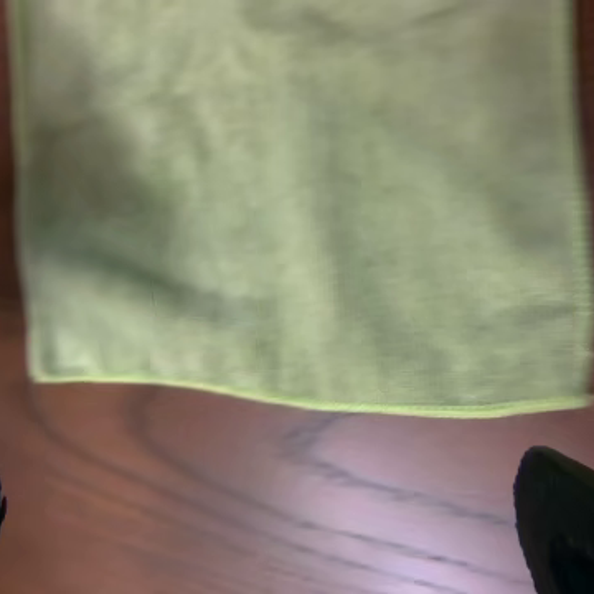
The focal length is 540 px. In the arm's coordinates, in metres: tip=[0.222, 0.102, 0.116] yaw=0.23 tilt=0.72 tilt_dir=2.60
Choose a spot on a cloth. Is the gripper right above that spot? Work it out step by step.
Cloth: pixel (301, 203)
Where the gripper would land: (431, 400)
Offset right in the image ≈ -0.053 m
Offset up in the image ≈ 0.080 m
Image right, in the arm's axes = (cos(yaw), sin(yaw)) = (cos(0.23), sin(0.23)) = (0.974, 0.228)
Image up, in the arm's axes = (-sin(yaw), cos(yaw)) = (-0.228, 0.974)
Move = offset right · image right + offset up · image up = -0.053 · (0.974, 0.228) + 0.080 · (-0.228, 0.974) = (-0.070, 0.066) m
Goal = tip + move = (0.222, 0.102) + (-0.070, 0.066) = (0.152, 0.168) m
Length of the move = √((-0.070)² + 0.066²) = 0.096 m
Lined up (within 0.02 m)? 0.096 ≥ 0.02, so no
